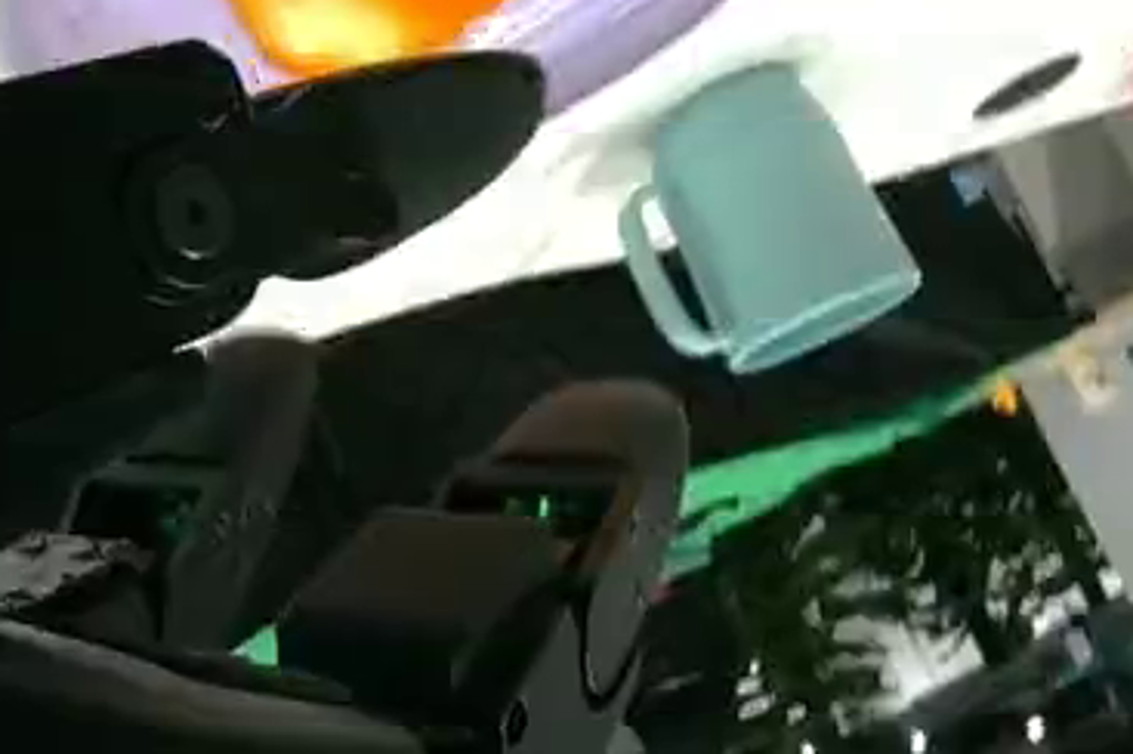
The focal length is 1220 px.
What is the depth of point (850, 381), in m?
1.057
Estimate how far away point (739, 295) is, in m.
0.443
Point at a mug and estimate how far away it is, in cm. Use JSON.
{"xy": [794, 251], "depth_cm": 43.3}
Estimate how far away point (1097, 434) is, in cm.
256.9
